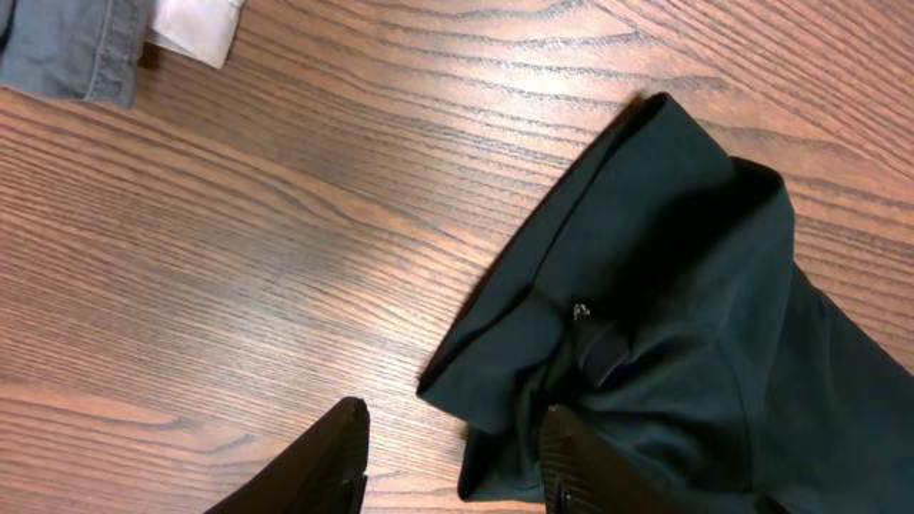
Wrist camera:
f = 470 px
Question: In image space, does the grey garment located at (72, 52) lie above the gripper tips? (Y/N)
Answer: Y.

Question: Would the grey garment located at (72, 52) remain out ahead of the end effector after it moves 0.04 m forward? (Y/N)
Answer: Y.

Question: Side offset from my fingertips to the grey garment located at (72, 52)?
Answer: 131 mm to the left.

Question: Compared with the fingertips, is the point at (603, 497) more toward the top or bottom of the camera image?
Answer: Bottom.

